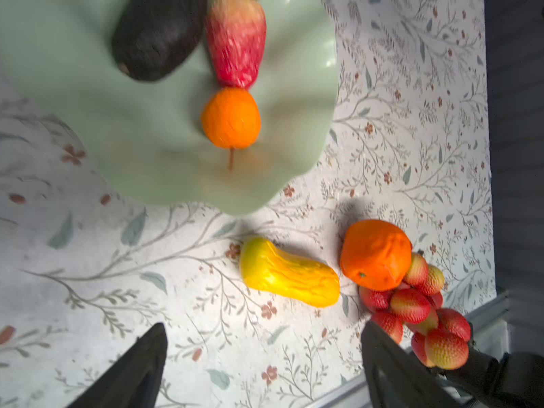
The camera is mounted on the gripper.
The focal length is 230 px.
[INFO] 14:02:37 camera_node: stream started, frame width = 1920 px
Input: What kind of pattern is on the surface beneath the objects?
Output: The surface is white with a pattern of leaves, vines and small flowers.
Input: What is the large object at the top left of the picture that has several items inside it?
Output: It is a pale green bowl with a wavy edge.
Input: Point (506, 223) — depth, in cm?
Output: Approx. 57 centimeters
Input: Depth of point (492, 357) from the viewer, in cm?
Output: Approx. 37 centimeters
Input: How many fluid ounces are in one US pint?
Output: 16 fluid ounces
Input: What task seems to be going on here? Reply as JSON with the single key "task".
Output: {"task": "putting fruits and vegetables into a bowl"}
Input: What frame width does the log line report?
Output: The log line reports a frame width of 1920 px.
